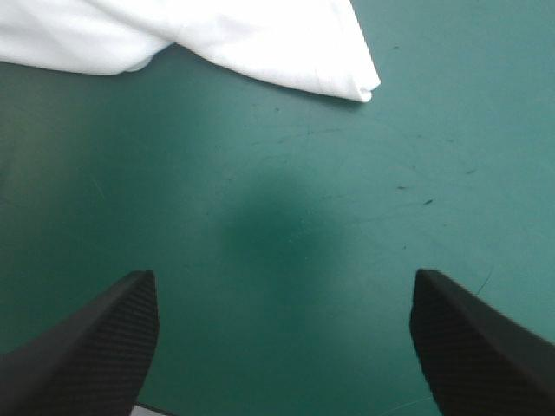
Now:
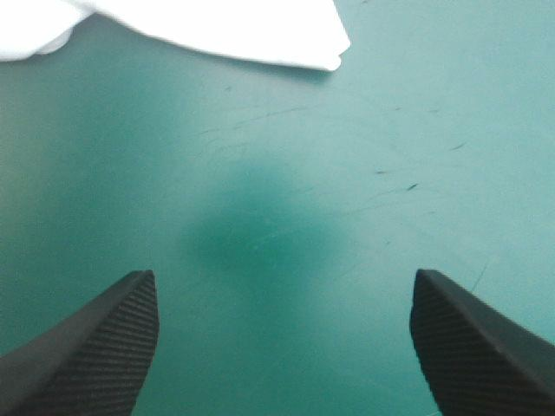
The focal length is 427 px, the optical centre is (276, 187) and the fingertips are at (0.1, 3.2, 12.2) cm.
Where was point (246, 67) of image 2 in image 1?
[293, 93]
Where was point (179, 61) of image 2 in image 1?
[237, 85]
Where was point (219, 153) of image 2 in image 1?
[263, 162]
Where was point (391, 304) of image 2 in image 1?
[404, 301]
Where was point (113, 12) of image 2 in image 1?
[188, 42]
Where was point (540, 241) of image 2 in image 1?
[541, 255]
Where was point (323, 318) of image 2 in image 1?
[341, 308]
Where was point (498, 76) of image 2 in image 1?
[508, 115]
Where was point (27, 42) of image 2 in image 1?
[119, 62]
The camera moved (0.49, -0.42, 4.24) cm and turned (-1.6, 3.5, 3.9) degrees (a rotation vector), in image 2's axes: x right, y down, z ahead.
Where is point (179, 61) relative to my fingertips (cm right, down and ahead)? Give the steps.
Same point in image 1: (237, 85)
Lens distortion: small
With the camera's turn undone = (237, 85) rotated by (1.6, -3.5, -3.9) degrees = (203, 75)
Shift in x = 203 - 179 = 24 px
Pixels from centre = 203 - 276 = -73 px
Depth = (focal length × move right - pixels from centre × move ahead) / shift = (427 × 0.49 - (-73) × 4.24) / 24 = (209.23 - (-309.52)) / 24 = 518.75 / 24 = 21.6 cm
Right of the camera = (x - centre x) × depth / focal length = (179 - 276) × 21.6 / 427 = -4.9 cm
Down from the camera = (y - centre y) × depth / focal length = (61 - 187) × 21.6 / 427 = -6.4 cm
Offset = (right, down, depth) - fingertips = (-4.9, -6.4, 21.6) - (0.1, 3.2, 12.2) = (-5.0, -9.6, 9.4) cm
Would the fingertips close on that exact spot? no
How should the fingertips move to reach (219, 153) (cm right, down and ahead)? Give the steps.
Same point in image 1: (263, 162)
Lens distortion: small, but the shift is too small to rely on once the turn is undone
Depth ≈ 22.7 cm
Right of the camera = (x - centre x) × depth / focal length = (219 - 276) × 22.7 / 427 = -3.0 cm
Down from the camera = (y - centre y) × depth / focal length = (153 - 187) × 22.7 / 427 = -1.8 cm
Offset = (right, down, depth) - fingertips = (-3.0, -1.8, 22.7) - (0.1, 3.2, 12.2) = (-3.1, -5.0, 10.5) cm
Would the fingertips close on that exact spot? no
